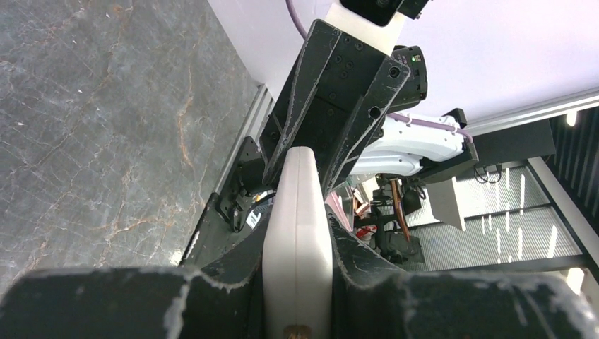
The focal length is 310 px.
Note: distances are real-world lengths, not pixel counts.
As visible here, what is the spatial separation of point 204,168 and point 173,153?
2.54 inches

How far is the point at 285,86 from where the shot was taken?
0.781 feet

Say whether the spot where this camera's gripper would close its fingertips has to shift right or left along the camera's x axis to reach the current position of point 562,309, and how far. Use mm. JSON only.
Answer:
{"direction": "right", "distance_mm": 29}

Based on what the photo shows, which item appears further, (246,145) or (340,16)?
(246,145)

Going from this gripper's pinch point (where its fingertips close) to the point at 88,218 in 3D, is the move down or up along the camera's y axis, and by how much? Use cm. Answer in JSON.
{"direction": "down", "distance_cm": 2.9}

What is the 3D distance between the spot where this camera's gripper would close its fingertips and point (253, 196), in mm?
435

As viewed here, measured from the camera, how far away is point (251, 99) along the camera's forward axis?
691 millimetres

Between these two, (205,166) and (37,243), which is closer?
(37,243)

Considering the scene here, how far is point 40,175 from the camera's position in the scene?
0.891ft

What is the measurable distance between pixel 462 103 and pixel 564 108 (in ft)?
0.760

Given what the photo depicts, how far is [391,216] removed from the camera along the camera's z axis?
3.938 meters

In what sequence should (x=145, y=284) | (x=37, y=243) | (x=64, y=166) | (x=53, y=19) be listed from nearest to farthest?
1. (x=145, y=284)
2. (x=37, y=243)
3. (x=64, y=166)
4. (x=53, y=19)

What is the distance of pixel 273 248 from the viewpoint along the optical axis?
0.229 ft

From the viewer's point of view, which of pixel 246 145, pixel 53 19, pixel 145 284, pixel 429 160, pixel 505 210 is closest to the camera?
pixel 145 284

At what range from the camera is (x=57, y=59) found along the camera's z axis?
309 mm

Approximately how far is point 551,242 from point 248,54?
177.12 inches

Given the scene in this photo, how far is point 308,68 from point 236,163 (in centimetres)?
37.7

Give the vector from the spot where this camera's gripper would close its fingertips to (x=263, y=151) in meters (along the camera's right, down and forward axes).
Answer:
(-0.029, -0.033, 0.083)

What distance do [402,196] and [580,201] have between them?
216.4 centimetres

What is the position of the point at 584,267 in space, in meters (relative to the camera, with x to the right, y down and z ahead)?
(3.156, 1.091, 3.409)

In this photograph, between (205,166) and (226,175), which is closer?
(205,166)

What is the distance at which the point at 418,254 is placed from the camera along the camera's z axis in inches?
153.19

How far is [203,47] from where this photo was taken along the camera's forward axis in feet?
1.841

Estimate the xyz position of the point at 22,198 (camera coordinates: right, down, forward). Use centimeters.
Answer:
(-23.8, 2.3, 25.5)

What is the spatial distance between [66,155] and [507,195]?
16.526ft

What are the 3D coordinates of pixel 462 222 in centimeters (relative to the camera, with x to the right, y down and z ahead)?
(53.2, 17.7, 102.3)

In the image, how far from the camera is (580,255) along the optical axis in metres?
3.492
